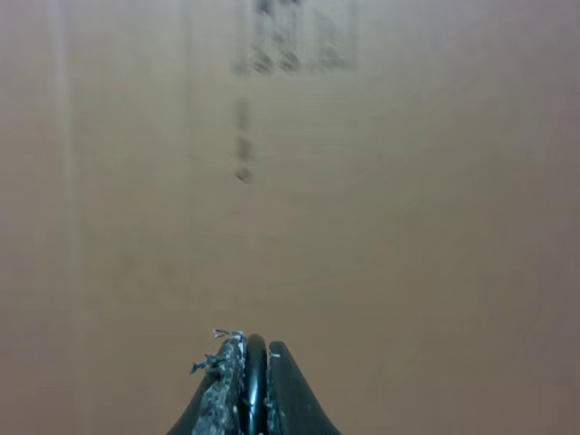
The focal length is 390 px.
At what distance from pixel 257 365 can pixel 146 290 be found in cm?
34.2

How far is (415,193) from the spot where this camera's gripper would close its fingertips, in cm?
28.0

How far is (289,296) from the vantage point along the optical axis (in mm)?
372

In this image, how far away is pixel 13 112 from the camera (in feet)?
1.248

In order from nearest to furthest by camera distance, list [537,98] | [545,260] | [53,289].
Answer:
[537,98], [545,260], [53,289]

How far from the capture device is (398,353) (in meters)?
0.371

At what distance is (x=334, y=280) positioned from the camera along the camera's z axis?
0.365 metres

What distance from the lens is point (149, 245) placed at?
0.380 metres

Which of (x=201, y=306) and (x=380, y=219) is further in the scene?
(x=201, y=306)

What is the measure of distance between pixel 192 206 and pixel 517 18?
1.016ft

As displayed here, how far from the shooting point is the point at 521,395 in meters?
0.368

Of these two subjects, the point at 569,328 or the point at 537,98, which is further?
the point at 569,328

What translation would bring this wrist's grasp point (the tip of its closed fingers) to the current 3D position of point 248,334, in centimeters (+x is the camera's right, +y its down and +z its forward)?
(-3.5, 8.0, 28.9)

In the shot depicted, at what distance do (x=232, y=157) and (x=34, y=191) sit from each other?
218mm

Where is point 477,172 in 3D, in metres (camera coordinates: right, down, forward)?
(0.156, -0.038, 0.337)

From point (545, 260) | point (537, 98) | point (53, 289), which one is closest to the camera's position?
point (537, 98)

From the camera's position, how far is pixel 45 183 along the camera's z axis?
0.386 metres

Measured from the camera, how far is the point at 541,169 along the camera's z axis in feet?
1.091

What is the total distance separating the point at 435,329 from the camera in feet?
1.195

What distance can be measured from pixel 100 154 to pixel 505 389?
44.0 cm

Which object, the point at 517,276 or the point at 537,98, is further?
the point at 517,276

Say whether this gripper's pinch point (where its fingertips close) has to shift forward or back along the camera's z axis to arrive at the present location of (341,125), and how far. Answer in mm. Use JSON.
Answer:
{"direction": "forward", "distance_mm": 245}

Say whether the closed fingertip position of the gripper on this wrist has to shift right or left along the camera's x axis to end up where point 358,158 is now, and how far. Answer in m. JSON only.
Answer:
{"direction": "right", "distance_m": 0.065}

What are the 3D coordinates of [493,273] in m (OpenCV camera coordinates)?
(0.176, 0.049, 0.351)

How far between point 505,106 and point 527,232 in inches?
4.20

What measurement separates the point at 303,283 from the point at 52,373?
304 mm

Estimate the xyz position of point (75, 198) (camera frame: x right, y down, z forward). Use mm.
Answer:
(-218, -19, 383)
